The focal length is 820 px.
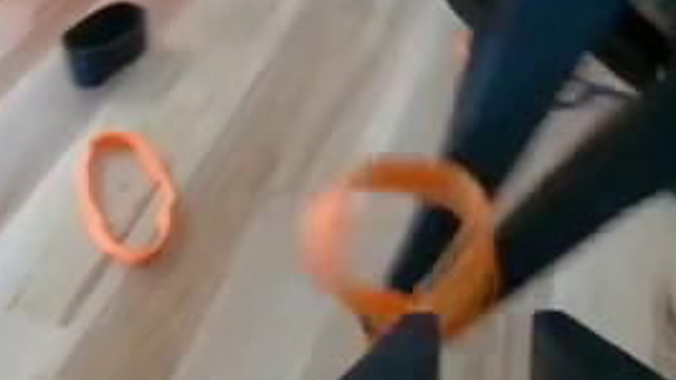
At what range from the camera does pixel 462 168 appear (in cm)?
12.9

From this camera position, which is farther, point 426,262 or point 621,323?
point 621,323

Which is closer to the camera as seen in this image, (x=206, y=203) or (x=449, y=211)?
(x=449, y=211)

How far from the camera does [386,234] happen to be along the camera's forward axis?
1.145 ft

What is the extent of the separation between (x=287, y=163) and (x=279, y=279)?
0.225ft

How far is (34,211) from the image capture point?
35.1cm

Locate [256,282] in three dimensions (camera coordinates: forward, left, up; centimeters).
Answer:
(33.4, 3.2, -3.7)

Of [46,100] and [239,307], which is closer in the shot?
[239,307]

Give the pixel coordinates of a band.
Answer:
(411, 241)

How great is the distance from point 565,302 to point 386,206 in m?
0.088

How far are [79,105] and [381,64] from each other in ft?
0.507

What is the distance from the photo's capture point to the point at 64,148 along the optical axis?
0.379 metres

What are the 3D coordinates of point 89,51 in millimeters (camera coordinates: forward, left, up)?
(401, 116, 65)

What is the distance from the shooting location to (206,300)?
326 mm

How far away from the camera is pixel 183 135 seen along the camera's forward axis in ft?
1.289

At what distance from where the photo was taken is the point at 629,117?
0.129m

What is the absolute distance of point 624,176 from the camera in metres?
0.127

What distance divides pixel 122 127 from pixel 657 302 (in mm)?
254
